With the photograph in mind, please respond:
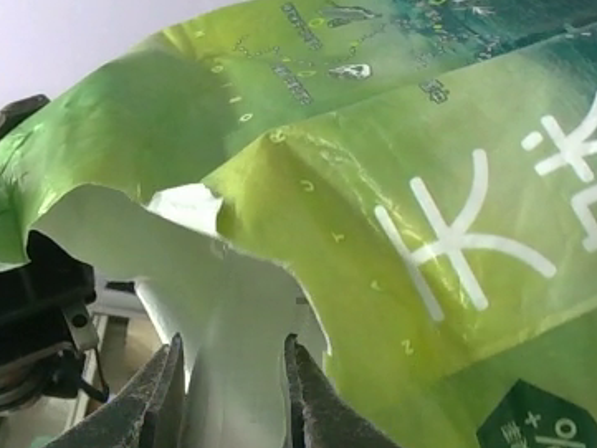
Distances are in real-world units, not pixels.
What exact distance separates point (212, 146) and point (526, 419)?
0.088m

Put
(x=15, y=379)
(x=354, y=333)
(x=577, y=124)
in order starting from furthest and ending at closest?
(x=15, y=379)
(x=577, y=124)
(x=354, y=333)

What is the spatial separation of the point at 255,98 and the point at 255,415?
0.075 m

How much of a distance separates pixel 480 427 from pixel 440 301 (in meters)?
0.026

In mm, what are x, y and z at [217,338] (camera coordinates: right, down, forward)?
(-19, 26, 148)

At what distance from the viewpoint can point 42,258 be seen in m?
0.237

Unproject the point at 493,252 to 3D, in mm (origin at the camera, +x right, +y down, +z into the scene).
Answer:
(39, 6, 131)

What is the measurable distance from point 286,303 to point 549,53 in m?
0.083

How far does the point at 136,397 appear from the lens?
0.353 ft

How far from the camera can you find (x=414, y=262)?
130 mm

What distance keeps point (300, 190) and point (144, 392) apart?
5.0cm

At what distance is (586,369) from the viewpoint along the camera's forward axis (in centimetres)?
13.1

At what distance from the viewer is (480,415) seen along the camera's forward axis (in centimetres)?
12.7

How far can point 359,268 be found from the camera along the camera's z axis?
0.127m

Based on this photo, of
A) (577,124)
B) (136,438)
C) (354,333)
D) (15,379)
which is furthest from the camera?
(15,379)

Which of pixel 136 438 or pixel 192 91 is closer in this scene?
pixel 136 438

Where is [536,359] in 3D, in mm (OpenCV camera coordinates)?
(47, 27, 128)

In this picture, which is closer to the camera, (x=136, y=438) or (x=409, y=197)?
(x=136, y=438)

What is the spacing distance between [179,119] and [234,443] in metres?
0.075

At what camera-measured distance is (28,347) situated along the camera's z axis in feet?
0.805

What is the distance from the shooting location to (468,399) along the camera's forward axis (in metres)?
0.127

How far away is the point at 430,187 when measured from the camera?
0.136m
